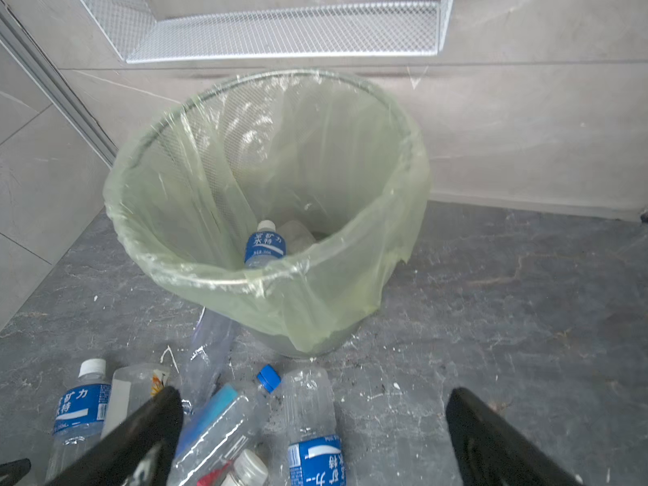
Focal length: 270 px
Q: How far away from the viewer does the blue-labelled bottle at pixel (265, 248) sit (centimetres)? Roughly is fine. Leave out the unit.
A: 31
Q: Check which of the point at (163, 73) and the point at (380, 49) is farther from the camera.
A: point at (163, 73)
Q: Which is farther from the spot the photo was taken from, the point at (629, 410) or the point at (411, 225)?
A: point at (629, 410)
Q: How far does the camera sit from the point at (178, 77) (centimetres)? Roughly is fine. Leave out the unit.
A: 51
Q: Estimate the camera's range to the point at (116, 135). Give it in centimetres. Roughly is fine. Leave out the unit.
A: 67
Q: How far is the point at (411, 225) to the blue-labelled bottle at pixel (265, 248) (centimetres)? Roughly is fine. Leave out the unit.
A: 16
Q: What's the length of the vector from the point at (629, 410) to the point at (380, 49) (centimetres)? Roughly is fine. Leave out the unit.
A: 50
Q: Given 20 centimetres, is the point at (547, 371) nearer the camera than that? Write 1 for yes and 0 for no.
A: 0
